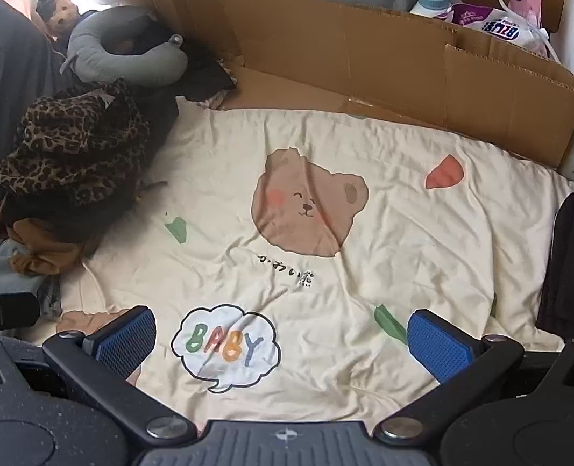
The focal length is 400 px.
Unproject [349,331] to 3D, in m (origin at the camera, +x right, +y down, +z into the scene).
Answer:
(0.086, 0.136, 0.541)

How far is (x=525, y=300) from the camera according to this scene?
19.47 inches

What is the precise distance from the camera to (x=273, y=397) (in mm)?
514

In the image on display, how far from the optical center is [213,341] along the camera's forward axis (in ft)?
1.888

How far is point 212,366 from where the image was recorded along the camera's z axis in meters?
0.557

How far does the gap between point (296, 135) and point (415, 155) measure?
0.719 feet

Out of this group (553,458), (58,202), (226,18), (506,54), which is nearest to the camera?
(553,458)

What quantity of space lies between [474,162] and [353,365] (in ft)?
1.249

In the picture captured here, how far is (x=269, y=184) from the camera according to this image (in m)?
0.690

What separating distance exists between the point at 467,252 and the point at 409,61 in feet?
1.063

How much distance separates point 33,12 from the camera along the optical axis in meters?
0.687

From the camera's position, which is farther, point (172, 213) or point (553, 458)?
point (172, 213)

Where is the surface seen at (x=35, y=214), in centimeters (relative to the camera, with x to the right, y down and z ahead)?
(-46.1, -3.0, 63.8)

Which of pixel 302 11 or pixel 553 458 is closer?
pixel 553 458

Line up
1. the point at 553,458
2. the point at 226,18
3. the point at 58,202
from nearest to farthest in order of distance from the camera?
the point at 553,458 < the point at 58,202 < the point at 226,18

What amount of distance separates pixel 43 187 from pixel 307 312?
0.469 meters

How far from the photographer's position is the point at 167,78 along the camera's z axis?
0.782m

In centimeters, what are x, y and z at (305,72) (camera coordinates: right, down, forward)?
(3.9, -33.3, 79.8)

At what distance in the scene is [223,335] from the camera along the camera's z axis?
0.578 m

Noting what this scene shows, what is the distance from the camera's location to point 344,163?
0.679 metres

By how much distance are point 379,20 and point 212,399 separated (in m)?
0.630

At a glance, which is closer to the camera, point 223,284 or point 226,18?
point 223,284

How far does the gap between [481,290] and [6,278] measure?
0.798 metres
